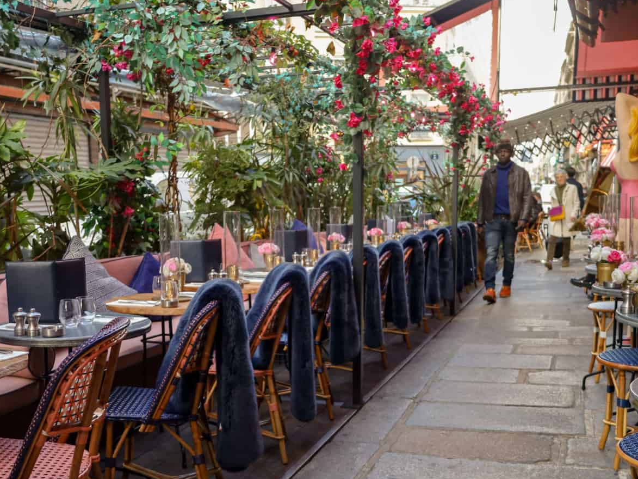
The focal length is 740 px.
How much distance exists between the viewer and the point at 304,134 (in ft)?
26.6

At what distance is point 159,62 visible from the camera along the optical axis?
5306mm

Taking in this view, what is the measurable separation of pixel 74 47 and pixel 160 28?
894 millimetres

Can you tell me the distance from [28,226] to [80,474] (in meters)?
3.20

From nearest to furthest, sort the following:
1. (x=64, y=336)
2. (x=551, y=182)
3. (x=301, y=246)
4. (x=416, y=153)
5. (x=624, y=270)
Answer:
(x=64, y=336), (x=624, y=270), (x=301, y=246), (x=416, y=153), (x=551, y=182)

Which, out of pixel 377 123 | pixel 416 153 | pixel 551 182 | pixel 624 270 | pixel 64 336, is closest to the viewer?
pixel 64 336

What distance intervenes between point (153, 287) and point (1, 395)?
4.52 ft

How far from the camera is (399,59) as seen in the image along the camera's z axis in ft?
15.2

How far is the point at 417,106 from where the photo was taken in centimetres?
941

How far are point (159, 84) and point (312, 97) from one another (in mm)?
2366

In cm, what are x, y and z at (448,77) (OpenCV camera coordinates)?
(125, -156, 732)

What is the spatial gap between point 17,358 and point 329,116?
20.0 feet

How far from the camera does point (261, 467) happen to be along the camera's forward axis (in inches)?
128

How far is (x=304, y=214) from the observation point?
822 centimetres

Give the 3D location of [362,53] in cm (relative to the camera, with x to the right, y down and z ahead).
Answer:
(24, -103, 420)

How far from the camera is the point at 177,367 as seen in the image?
2519 millimetres

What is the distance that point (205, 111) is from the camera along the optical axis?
344 inches

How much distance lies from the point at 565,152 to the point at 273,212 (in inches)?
1406

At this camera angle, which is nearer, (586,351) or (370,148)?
(586,351)

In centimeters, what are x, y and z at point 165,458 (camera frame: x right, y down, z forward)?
(-71, 101, 334)

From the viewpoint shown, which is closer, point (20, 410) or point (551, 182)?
point (20, 410)

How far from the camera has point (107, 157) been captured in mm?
5849

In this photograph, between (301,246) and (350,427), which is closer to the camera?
(350,427)
